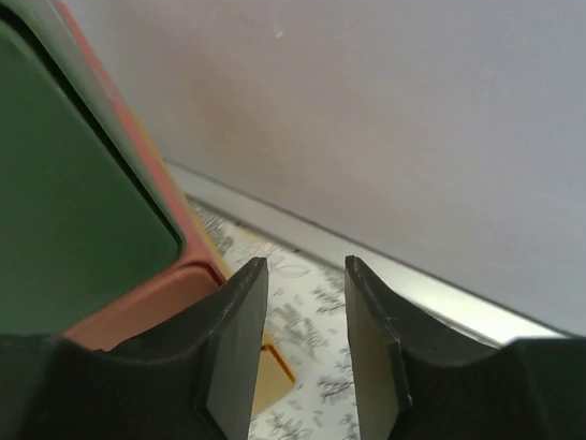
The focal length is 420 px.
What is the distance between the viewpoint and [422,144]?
0.646 feet

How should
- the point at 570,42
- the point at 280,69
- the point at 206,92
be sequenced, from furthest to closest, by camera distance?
1. the point at 206,92
2. the point at 280,69
3. the point at 570,42

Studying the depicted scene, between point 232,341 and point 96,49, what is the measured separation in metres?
0.30

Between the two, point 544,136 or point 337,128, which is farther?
point 337,128

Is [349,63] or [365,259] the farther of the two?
[365,259]

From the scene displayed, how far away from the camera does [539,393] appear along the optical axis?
30mm

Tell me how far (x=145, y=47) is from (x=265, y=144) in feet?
0.32

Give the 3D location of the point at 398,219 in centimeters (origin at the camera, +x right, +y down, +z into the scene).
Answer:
(6.4, 0.0, 25.2)

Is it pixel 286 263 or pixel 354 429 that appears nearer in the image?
pixel 354 429

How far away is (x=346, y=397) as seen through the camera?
223mm

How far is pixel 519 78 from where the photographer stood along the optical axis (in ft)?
0.48

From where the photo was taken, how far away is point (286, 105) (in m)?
0.23

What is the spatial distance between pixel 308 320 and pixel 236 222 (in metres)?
0.10

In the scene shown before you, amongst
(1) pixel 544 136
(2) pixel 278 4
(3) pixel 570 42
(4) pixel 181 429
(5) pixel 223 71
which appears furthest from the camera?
(5) pixel 223 71

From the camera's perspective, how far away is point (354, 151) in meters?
0.23

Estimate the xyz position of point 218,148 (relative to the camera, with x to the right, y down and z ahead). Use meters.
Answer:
(-0.055, -0.053, 0.314)

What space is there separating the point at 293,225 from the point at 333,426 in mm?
142

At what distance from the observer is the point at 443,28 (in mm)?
148

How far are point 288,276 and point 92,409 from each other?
0.24 metres

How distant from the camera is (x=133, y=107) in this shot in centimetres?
34.4

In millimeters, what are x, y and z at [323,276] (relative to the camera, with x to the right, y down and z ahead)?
(20, 36, 268)

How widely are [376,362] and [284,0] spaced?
0.520ft

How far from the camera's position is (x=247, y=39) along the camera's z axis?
21.0 cm
